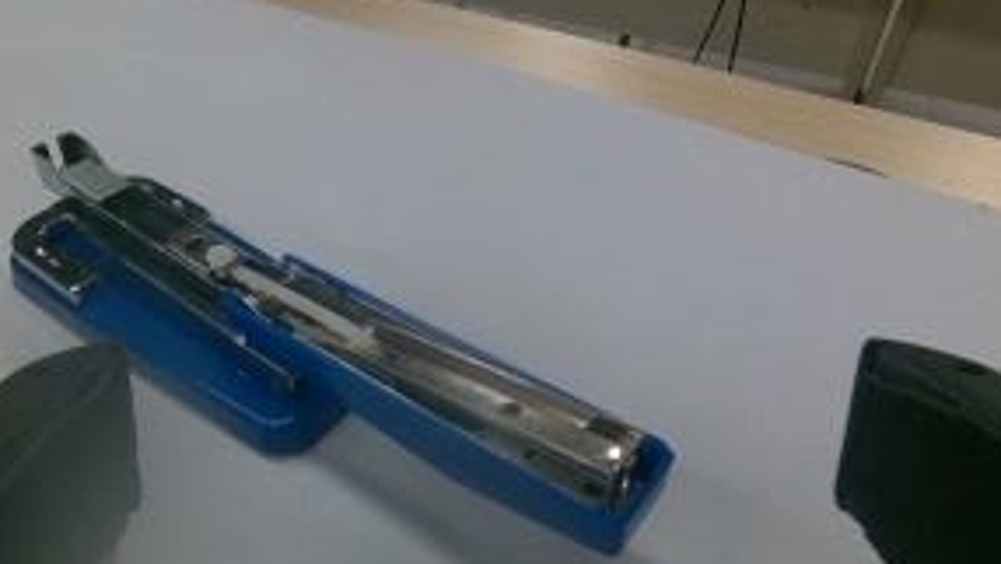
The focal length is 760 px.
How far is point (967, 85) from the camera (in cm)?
118.2
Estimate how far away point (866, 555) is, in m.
0.171
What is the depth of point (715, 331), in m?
0.225
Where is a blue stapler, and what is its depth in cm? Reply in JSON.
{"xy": [253, 331], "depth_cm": 19.3}
